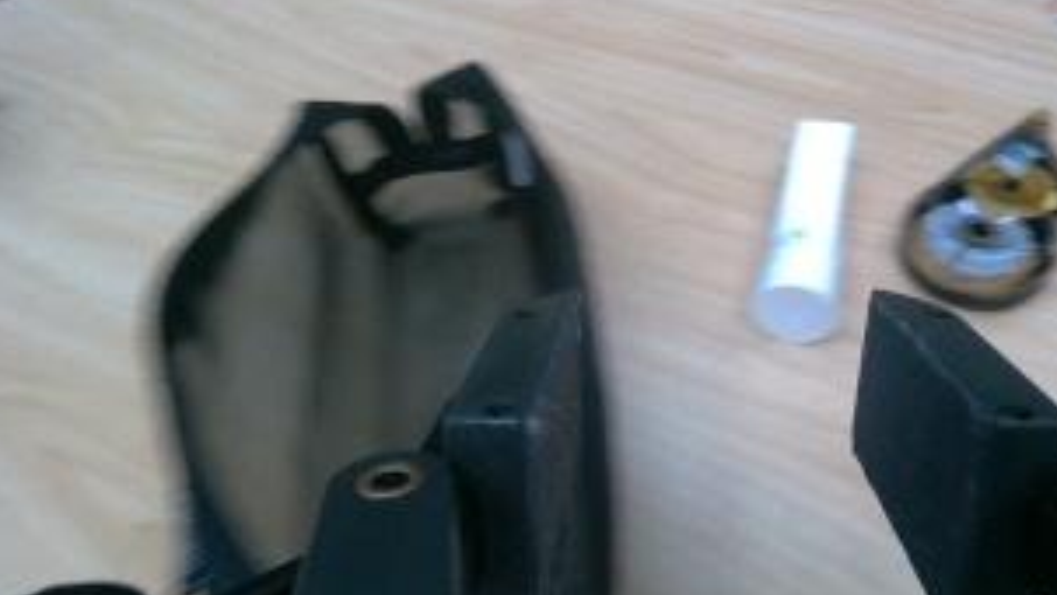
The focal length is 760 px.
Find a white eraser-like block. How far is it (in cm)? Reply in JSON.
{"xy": [792, 309], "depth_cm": 23.0}
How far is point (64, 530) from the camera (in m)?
0.219
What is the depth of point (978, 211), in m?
0.251
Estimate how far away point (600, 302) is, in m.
0.258
